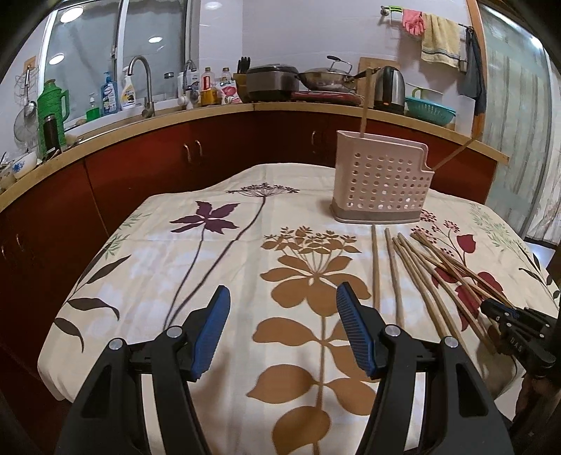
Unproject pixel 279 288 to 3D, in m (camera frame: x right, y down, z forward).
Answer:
(-0.003, 0.061, 0.241)

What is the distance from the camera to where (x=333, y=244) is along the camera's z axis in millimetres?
307

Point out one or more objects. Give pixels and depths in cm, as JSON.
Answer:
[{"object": "flowered tablecloth", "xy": [175, 280], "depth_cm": 24.5}, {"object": "kettle", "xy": [389, 86], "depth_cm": 65.3}, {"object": "kitchen counter", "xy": [224, 110], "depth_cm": 76.4}]

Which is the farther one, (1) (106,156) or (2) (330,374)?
(1) (106,156)

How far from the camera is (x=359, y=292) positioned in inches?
9.20

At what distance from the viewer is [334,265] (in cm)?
27.1

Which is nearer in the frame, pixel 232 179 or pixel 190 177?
pixel 232 179

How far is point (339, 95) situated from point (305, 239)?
837mm

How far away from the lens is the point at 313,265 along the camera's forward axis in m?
0.273

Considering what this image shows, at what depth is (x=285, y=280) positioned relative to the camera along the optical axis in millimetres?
252

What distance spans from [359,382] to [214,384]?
127 millimetres

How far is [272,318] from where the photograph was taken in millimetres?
208

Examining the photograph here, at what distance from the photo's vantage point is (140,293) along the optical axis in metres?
0.223

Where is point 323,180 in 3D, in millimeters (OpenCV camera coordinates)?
(107, -144, 543)

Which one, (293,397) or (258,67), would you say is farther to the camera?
(258,67)

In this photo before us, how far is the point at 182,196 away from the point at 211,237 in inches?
7.84

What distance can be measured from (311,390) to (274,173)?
21.56 inches

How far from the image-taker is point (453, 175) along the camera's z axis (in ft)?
1.936
